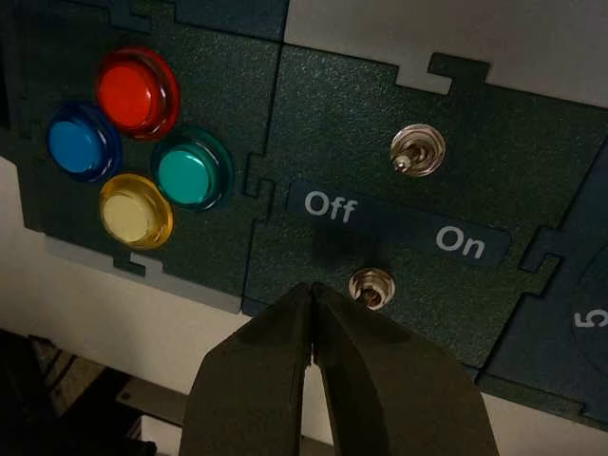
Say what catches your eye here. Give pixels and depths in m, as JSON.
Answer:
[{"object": "bottom switch", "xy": [370, 288], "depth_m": 0.150}, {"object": "top switch", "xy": [414, 153], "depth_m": 0.129}]

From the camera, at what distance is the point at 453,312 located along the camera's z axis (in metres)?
0.152

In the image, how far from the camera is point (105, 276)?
0.971ft

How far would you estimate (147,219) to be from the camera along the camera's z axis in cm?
15.8

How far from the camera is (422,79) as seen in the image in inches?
4.87

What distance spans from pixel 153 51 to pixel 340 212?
8.7cm

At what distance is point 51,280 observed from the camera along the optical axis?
1.033 ft

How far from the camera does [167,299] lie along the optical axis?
29.0 cm

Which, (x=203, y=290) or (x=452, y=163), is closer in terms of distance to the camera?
(x=452, y=163)

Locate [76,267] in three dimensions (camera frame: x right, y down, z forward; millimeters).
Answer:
(-174, 30, 301)

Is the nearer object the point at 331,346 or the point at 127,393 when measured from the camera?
the point at 331,346

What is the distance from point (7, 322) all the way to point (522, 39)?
436 millimetres

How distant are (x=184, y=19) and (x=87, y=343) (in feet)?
1.002

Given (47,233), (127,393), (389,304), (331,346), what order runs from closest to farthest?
1. (331,346)
2. (389,304)
3. (47,233)
4. (127,393)

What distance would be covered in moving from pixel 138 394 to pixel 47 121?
0.437 m

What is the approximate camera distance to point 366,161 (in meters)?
0.138

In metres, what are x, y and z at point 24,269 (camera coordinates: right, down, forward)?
(-0.228, 0.034, 0.318)

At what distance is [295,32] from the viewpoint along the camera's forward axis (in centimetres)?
12.7
